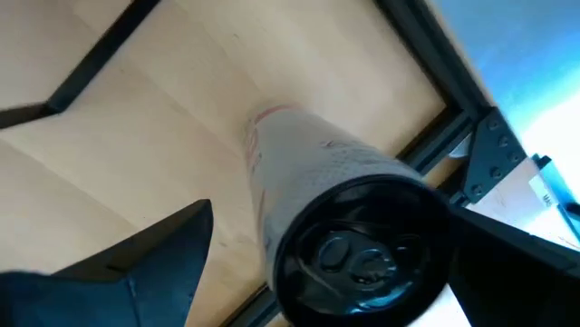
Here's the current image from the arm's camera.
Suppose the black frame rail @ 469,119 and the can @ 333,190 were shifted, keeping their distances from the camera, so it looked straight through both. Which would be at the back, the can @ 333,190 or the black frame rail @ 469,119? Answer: the black frame rail
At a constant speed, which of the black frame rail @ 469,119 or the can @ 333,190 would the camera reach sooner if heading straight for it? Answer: the can
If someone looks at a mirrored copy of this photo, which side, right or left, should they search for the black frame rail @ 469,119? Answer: left
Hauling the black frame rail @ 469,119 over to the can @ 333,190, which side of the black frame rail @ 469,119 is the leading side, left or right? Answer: left
